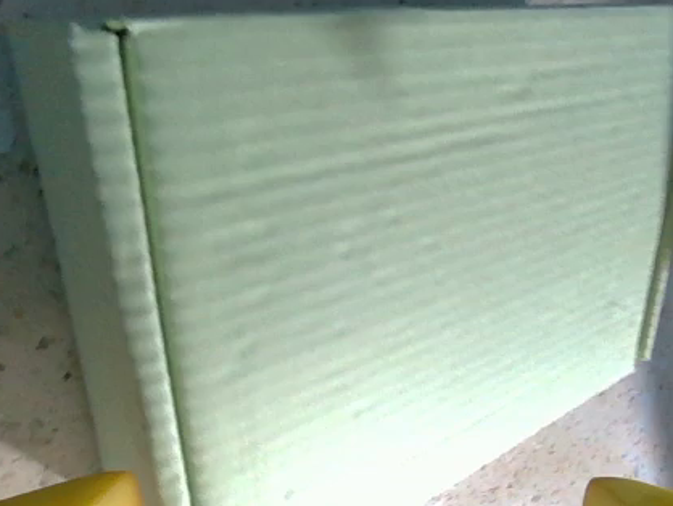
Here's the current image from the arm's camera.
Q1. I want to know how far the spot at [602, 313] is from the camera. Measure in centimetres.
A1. 16.0 centimetres

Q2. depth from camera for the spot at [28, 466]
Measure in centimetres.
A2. 12.6 centimetres

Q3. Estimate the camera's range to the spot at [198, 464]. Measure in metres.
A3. 0.099 metres

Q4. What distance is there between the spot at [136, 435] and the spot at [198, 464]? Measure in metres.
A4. 0.011 metres

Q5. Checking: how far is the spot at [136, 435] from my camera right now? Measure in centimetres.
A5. 10.0 centimetres

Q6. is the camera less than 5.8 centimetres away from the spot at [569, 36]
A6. no

